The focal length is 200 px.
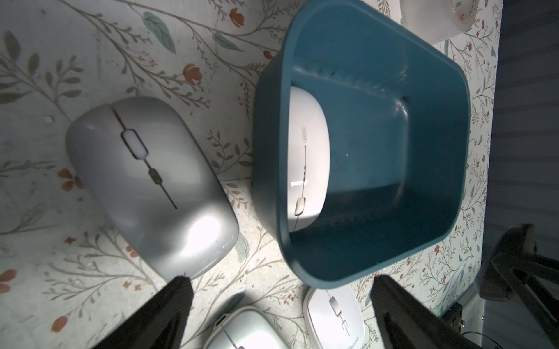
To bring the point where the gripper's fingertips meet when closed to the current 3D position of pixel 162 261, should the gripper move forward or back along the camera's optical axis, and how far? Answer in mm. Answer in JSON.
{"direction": "forward", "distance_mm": 18}

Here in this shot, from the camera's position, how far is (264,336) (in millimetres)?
153

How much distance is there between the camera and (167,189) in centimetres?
10.7

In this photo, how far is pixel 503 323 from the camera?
52.3cm

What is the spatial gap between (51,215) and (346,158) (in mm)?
221

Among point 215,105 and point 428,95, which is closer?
point 215,105

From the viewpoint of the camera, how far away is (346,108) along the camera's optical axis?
0.659ft

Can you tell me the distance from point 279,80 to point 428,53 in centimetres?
14.8

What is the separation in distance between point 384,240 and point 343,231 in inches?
1.45

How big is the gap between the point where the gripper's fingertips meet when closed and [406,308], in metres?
0.053

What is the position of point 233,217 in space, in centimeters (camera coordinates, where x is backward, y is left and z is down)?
(-13.5, 3.1, 2.8)

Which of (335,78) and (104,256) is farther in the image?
(335,78)

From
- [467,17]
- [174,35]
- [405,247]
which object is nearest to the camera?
[174,35]

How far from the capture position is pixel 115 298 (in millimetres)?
120

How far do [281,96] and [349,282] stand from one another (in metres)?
0.117

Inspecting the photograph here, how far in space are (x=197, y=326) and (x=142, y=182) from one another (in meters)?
0.113

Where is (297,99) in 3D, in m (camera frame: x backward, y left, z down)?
(-0.143, -0.013, -0.051)

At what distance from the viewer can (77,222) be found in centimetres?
10.8

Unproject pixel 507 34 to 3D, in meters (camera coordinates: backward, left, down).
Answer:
(-0.473, -0.553, -0.319)

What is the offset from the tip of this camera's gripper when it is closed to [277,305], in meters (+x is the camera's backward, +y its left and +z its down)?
(-0.087, 0.002, 0.064)

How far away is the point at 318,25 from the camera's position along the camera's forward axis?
11.7 centimetres

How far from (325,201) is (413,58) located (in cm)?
14.0

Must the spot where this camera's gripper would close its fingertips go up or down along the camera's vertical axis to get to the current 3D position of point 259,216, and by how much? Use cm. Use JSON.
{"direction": "up", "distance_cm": 2.0}

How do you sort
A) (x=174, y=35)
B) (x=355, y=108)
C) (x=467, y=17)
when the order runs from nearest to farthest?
(x=174, y=35), (x=355, y=108), (x=467, y=17)

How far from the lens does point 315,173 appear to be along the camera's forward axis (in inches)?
5.87

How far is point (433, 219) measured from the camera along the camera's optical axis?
224mm

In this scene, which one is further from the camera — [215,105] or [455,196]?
[455,196]
